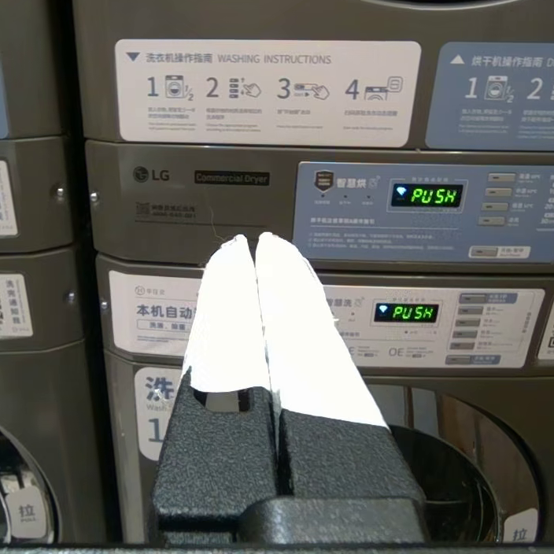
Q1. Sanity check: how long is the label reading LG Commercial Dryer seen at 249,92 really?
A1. It's 28.3 cm long.

